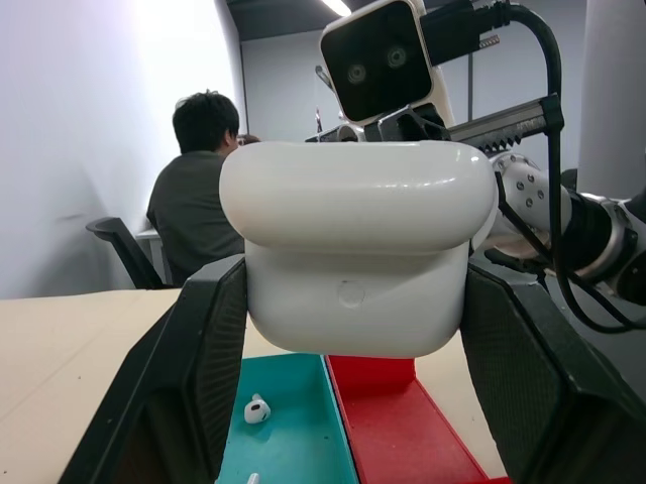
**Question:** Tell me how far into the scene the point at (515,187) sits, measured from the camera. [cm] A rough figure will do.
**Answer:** 26 centimetres

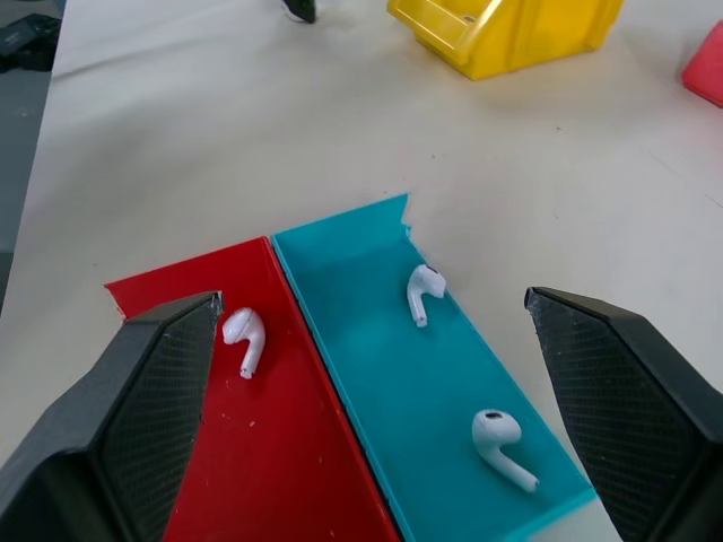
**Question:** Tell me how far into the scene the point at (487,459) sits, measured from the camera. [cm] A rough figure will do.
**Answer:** 17 centimetres

